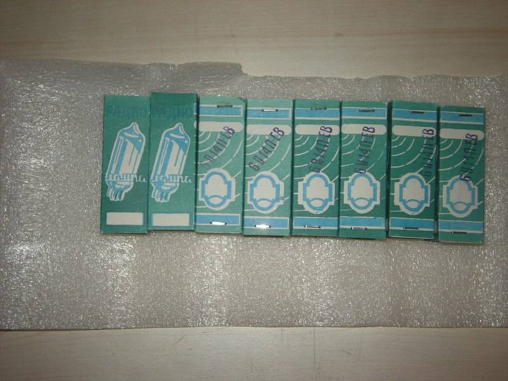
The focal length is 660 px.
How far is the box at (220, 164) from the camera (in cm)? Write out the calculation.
Edge pixels: (222, 96), (218, 233)
Actual size ≈ 8.3 cm
Size in pixels = √((222 - 218)² + (233 - 96)²) = 137 px
Distance from the camera = focal length · actual size / size in pixels = 660 · 8.3 / 137 = 40.0 cm
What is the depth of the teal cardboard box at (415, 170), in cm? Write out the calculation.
Edge pixels: (414, 101), (411, 238)
Actual size ≈ 8.4 cm
Size in pixels = √((414 - 411)² + (238 - 101)²) = 137 px
Distance from the camera = focal length · actual size / size in pixels = 660 · 8.4 / 137 = 40.5 cm
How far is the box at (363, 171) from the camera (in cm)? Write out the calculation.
Edge pixels: (365, 101), (362, 238)
Actual size ≈ 8.4 cm
Size in pixels = √((365 - 362)² + (238 - 101)²) = 137 px
Distance from the camera = focal length · actual size / size in pixels = 660 · 8.4 / 137 = 40.5 cm
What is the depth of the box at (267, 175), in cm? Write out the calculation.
Edge pixels: (269, 99), (267, 236)
Actual size ≈ 8.4 cm
Size in pixels = √((269 - 267)² + (236 - 99)²) = 137 px
Distance from the camera = focal length · actual size / size in pixels = 660 · 8.4 / 137 = 40.5 cm
